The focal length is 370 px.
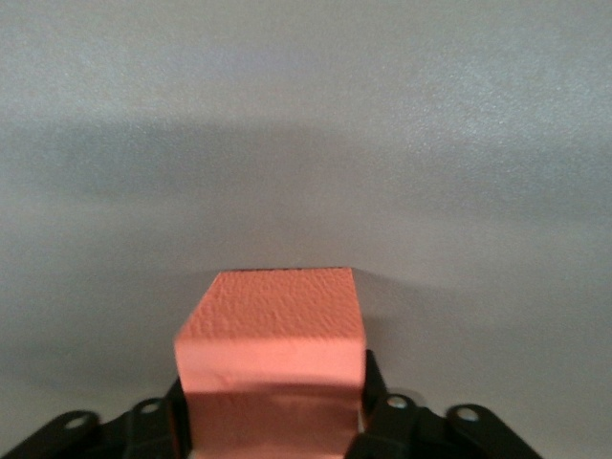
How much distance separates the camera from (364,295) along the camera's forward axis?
0.171 meters

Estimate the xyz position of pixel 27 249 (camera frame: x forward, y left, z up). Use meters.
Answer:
(0.177, 0.136, -0.009)

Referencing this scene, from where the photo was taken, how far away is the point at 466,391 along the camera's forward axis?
18.2 cm

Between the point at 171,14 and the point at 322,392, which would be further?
the point at 171,14

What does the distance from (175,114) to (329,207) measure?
78 millimetres

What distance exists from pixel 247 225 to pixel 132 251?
58mm

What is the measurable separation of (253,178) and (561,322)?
0.156 metres

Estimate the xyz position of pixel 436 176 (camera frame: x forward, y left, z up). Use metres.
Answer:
(0.158, -0.055, 0.023)

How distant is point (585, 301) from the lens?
16.6 cm

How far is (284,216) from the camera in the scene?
16.7 centimetres

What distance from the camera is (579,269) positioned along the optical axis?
16.3cm

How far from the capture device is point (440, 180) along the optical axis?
6.22 inches

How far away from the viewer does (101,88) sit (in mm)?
156

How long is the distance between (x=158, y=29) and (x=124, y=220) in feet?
0.276

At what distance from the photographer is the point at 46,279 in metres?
0.181

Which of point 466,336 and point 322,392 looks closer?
point 322,392
